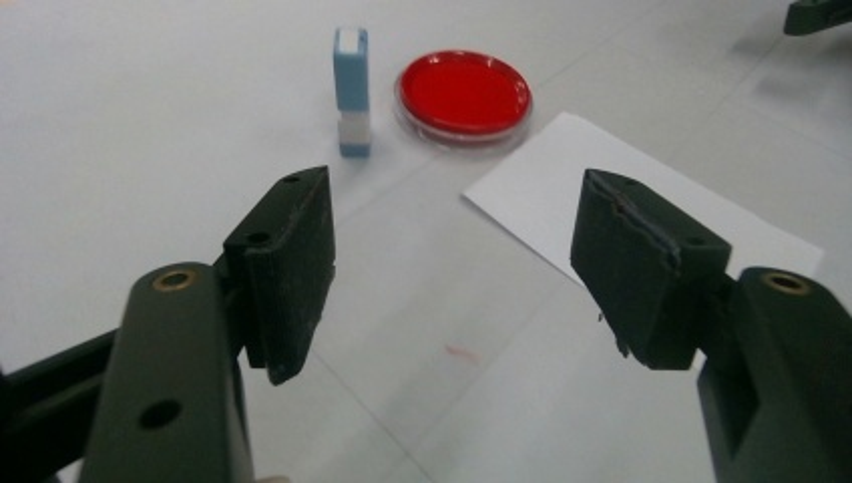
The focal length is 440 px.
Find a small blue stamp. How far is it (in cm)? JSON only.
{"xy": [350, 91], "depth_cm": 19.6}
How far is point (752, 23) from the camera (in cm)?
36.2
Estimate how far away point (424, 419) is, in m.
0.15
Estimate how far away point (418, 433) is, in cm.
15.2
